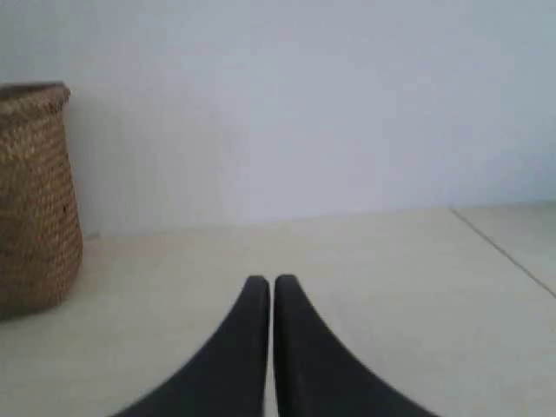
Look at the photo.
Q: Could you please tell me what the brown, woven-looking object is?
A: A wicker basket
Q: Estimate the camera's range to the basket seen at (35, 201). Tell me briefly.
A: Roughly 47.9 cm from the viewpoint.
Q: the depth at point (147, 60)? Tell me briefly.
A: Looks like 59.6 cm.
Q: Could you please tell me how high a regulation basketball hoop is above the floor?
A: 10 feet (about 3.05 metres)
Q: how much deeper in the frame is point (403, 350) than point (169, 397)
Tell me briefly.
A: Roughly 36.7 cm.
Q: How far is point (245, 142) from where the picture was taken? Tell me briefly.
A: 65.1 cm.
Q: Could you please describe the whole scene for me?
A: A brown woven basket, only partly in view, stands at the left on a pale, mostly empty surface. A plain light wall rises behind it, and the surface has a thin dark line running across it at the right. Two dark gripper fingers reach in from the bottom of the view.
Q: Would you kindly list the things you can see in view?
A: Basket, pale flat surface, plain wall, black gripper fingers
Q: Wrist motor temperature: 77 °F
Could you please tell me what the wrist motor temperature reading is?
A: The wrist motor temperature is 77 °F.
